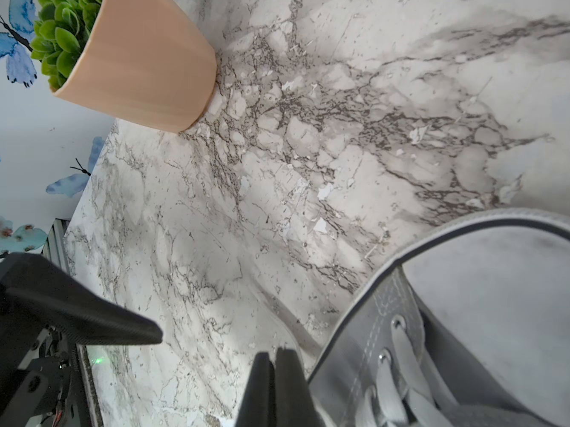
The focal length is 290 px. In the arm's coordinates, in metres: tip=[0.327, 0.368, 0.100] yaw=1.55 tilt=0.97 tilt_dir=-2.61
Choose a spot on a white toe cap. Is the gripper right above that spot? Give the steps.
White toe cap: pixel (521, 307)
Spot straight below the gripper: (347, 350)
Offset right in the picture ~ 0.071 m
Offset up in the picture ~ 0.019 m
Picture right, in the arm's axes = (cos(yaw), sin(yaw)) = (cos(1.55), sin(1.55)) = (0.021, 1.000)
Picture up, in the arm's axes = (-sin(yaw), cos(yaw)) = (-1.000, 0.021)
Move = offset right * picture right + offset up * picture up = 0.071 * (0.021, 1.000) + 0.019 * (-1.000, 0.021) = (-0.018, 0.071) m
Goal = tip + move = (0.327, 0.368) + (-0.018, 0.071) = (0.309, 0.439) m
Length of the move = sqrt((-0.018)**2 + 0.071**2) = 0.073 m
Lined up (within 0.02 m)? 0.073 >= 0.02, so no
